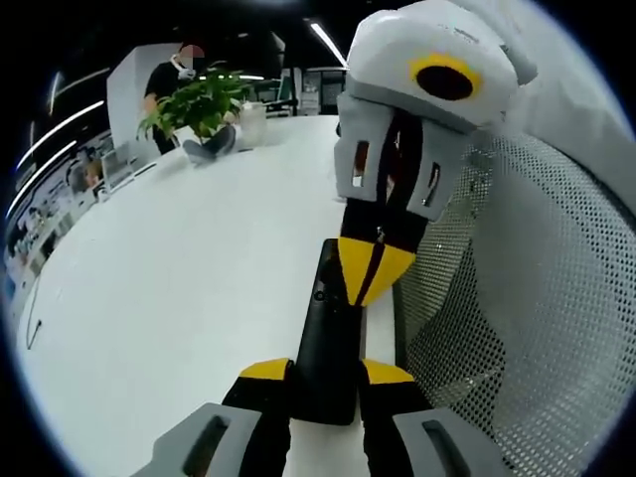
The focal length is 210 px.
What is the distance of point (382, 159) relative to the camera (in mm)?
102

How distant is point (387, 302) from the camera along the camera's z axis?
0.538ft

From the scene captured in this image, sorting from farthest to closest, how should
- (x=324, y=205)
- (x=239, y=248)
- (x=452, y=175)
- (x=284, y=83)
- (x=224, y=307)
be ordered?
(x=284, y=83), (x=324, y=205), (x=239, y=248), (x=224, y=307), (x=452, y=175)

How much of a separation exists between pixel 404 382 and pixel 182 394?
150mm

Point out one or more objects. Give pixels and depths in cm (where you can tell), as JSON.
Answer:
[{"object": "green potted plant", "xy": [199, 105], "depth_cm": 39.6}, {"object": "white tabletop", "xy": [179, 287], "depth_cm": 17.2}, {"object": "slim black plastic remote control", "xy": [329, 343], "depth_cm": 12.9}, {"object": "person", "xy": [175, 76]}]

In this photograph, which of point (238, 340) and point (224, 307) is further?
point (224, 307)

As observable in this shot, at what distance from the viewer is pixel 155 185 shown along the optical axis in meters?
0.414

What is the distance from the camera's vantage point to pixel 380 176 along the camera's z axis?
0.107 m

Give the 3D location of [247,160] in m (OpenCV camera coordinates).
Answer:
(-0.200, -0.235, 0.452)

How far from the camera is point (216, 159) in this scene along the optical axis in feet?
1.640

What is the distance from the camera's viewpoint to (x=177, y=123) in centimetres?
40.4

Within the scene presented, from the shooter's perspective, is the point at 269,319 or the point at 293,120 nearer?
the point at 269,319

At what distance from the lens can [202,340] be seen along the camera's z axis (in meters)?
0.135

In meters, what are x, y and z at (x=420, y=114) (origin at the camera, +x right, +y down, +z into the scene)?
(0.047, -0.071, 0.081)

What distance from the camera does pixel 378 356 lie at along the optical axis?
0.430 ft

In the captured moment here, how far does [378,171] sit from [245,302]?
14.2cm

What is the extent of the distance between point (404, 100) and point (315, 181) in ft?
0.897

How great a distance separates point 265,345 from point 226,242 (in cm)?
13.6
